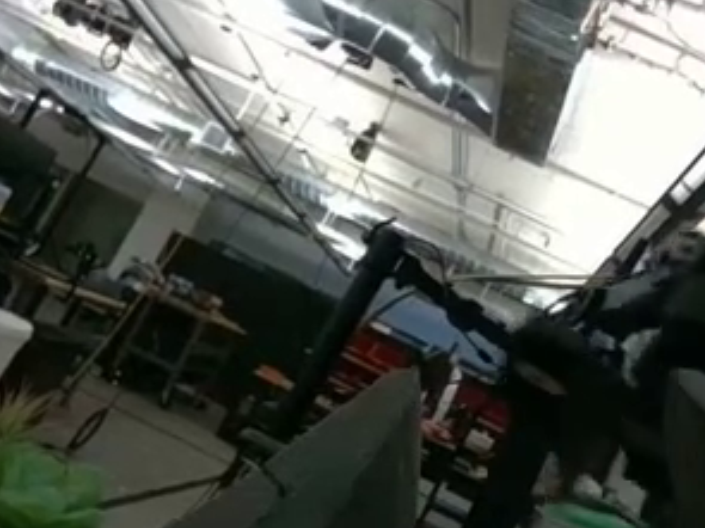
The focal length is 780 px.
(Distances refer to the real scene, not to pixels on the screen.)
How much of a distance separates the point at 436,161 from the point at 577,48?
2472mm

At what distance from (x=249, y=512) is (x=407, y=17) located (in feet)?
13.29

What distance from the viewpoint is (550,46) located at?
3158 mm

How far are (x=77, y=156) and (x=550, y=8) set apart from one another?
12.197ft

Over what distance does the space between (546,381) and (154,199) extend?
18.073 ft

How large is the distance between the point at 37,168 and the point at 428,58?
2.16m

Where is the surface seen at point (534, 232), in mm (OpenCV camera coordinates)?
(1331, -228, 5535)

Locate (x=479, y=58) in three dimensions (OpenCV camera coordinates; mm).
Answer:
(697, -1122, 4176)

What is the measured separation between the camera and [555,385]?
406mm

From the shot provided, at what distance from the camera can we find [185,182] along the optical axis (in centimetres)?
573.8

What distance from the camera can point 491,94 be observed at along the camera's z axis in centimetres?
406.1

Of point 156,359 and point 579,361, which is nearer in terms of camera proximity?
point 579,361

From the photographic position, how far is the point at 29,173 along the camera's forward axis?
436.2 centimetres

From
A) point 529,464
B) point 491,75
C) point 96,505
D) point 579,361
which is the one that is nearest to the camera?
point 579,361

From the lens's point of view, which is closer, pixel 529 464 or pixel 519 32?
pixel 529 464

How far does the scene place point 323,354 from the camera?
1.29 meters

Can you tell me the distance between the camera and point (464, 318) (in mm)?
1360

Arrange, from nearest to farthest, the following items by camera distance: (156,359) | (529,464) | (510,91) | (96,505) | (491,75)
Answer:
(96,505) → (529,464) → (510,91) → (491,75) → (156,359)

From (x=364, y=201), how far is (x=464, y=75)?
6.311ft

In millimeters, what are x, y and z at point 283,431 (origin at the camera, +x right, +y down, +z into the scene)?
(-107, 271, 1287)

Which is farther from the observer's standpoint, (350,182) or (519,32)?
(350,182)

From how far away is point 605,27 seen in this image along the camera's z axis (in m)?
3.24

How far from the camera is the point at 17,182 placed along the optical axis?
431.5cm
